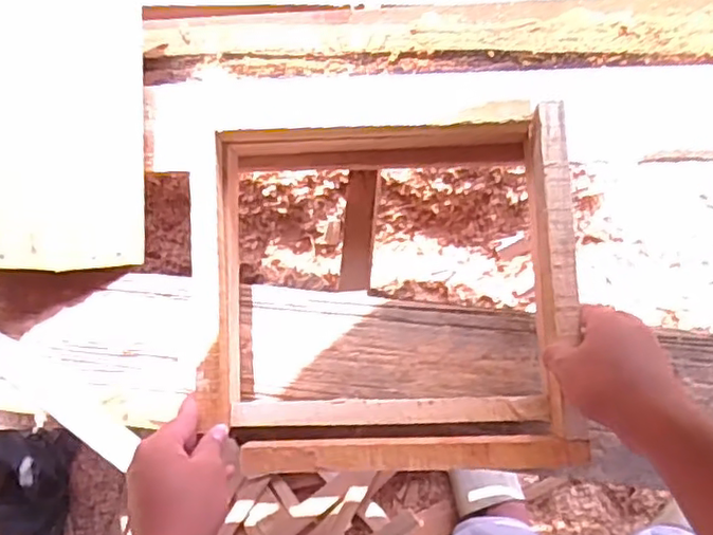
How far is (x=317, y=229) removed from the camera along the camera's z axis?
103.9 cm

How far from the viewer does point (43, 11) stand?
2.077 feet

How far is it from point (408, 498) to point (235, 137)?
0.86 m

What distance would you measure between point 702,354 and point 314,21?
509 millimetres

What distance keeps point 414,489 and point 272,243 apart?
0.56m

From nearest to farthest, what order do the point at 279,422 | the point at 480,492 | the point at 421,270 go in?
the point at 279,422
the point at 421,270
the point at 480,492

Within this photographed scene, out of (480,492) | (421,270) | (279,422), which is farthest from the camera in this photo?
(480,492)

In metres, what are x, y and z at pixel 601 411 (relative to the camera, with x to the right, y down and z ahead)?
(0.175, 0.103, 0.473)

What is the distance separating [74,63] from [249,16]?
0.18 meters

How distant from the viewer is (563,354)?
51.2cm

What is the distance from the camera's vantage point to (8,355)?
67.4 centimetres

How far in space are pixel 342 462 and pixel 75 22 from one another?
1.599ft

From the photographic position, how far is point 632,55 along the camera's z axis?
2.213ft

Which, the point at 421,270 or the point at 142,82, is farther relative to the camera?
the point at 421,270

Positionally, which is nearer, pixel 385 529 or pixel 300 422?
pixel 300 422

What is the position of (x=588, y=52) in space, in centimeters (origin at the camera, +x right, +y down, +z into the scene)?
(23.8, -22.0, 67.9)

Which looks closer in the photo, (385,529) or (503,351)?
(503,351)

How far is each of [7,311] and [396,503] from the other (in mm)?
829

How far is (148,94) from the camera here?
698mm

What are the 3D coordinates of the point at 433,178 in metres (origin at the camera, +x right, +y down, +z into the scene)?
(0.116, -0.135, 1.002)

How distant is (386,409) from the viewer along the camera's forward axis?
611 mm

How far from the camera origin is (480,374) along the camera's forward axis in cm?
64.9

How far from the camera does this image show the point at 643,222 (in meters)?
1.10
